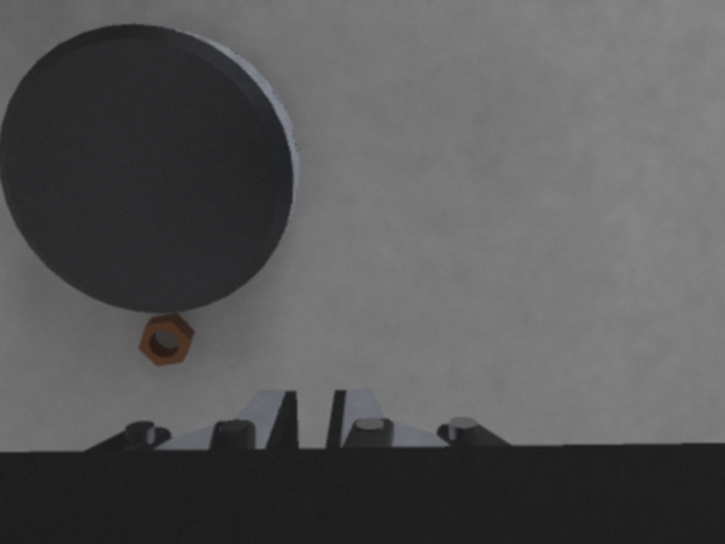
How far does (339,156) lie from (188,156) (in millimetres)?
55

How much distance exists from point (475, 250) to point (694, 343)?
0.307ft

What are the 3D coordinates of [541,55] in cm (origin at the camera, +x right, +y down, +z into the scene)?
(5.9, -7.2, 22.0)

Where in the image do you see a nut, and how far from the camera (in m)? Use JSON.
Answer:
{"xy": [160, 351], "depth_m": 0.243}

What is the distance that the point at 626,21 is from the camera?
0.218 metres

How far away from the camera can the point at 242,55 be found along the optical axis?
0.218 meters

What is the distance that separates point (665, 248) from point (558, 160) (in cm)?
5.3

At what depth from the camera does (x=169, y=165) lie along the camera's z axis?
194 mm

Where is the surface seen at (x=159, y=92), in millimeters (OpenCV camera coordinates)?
(-56, -50, 188)

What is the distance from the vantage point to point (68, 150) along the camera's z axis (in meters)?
0.192

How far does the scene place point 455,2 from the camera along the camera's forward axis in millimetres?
215

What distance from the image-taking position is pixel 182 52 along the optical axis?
0.606 feet

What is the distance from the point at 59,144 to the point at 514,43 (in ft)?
0.471

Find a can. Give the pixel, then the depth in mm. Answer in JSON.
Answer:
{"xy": [148, 166], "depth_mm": 194}

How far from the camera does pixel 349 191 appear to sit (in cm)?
23.2

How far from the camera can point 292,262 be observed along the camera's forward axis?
0.239m
